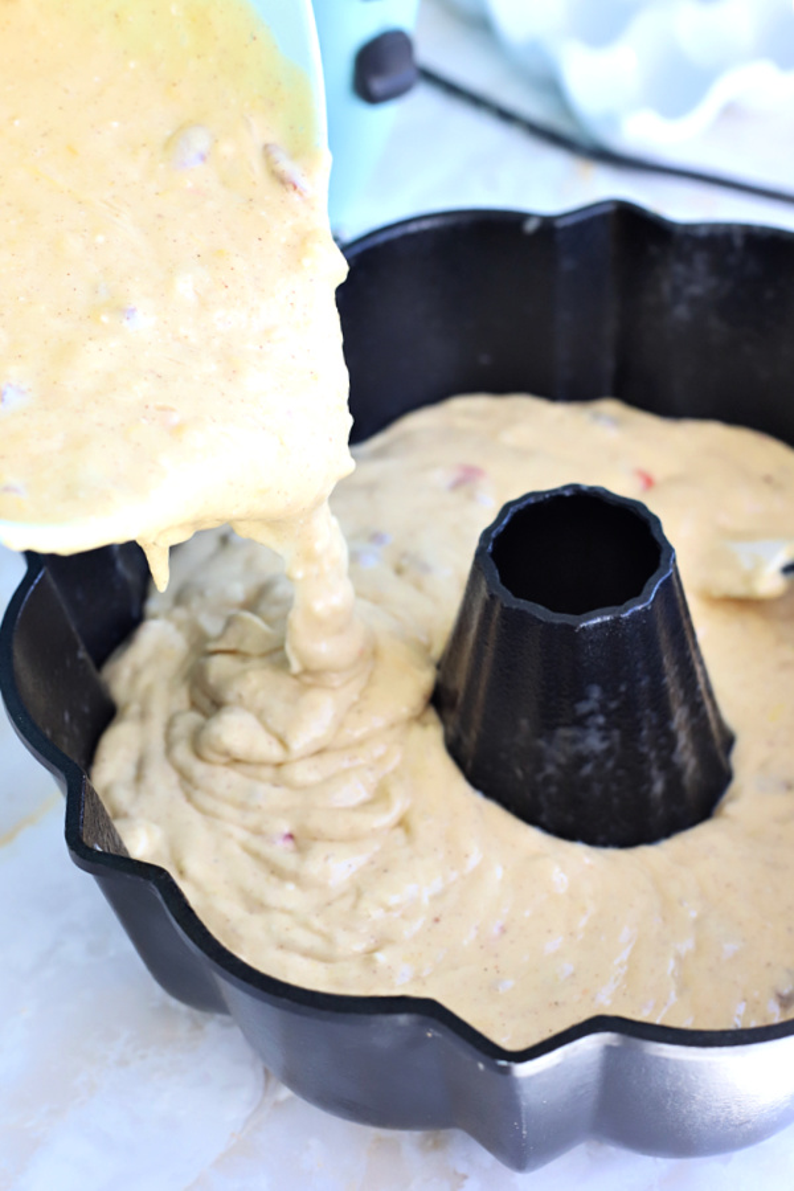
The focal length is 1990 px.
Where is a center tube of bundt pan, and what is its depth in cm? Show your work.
Position in the image: (581, 675)
Endpoints: (536, 492), (626, 844)
Size in pixels = sqrt((626 - 536)^2 + (844 - 492)^2) = 363 px
True size: about 8.0 cm
Distance from the camera = focal length * true size / size in pixels = 1990 * 8.0 / 363 = 43.9 cm
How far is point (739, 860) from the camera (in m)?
0.438
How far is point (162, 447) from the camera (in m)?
0.369
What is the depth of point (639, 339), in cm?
53.5
